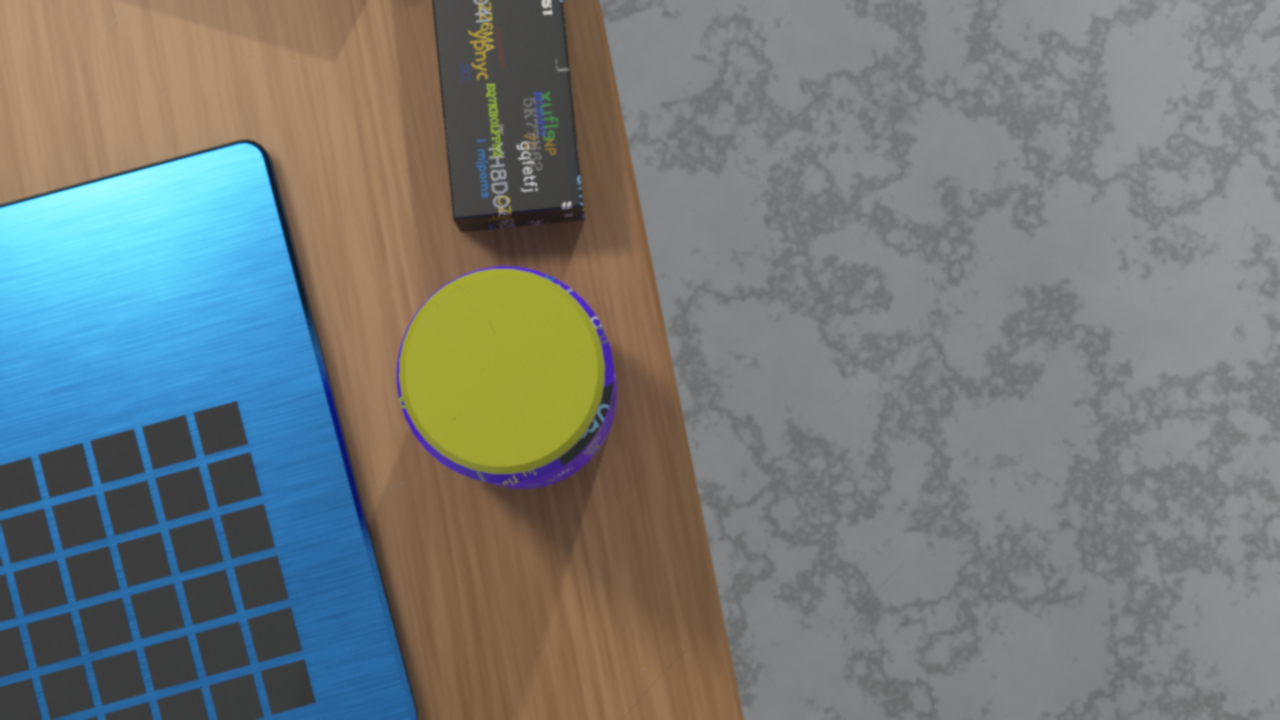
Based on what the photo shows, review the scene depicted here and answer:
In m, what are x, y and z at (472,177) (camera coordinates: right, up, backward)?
(-0.058, 0.064, -0.807)

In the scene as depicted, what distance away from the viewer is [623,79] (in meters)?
1.673

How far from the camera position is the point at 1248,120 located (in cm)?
167.1

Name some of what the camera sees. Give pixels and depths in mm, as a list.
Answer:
- jar [508, 378]: 703 mm

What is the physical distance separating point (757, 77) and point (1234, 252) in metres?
0.366

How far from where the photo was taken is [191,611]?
82.0cm

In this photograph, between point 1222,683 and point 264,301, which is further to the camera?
point 1222,683

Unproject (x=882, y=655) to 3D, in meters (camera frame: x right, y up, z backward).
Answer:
(0.172, -0.210, -1.644)

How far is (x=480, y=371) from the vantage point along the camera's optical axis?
70.3 cm

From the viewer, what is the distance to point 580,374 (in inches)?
27.67

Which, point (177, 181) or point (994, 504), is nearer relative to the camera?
point (177, 181)

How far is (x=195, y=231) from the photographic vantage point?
83.1 centimetres

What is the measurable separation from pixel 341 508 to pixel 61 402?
107mm

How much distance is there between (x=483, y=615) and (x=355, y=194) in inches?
6.30

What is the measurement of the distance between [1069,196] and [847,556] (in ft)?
1.001

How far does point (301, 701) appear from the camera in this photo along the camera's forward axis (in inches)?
32.20

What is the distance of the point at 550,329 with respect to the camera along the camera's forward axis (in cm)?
70.4
